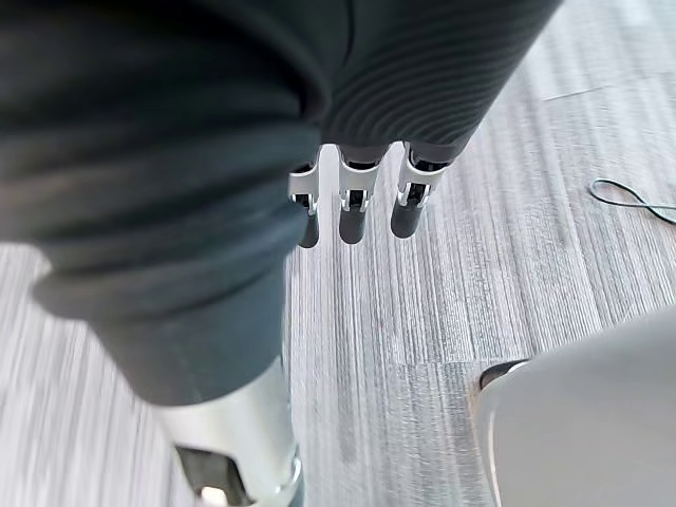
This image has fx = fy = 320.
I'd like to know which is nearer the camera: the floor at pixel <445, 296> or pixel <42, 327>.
The floor at pixel <445, 296>.
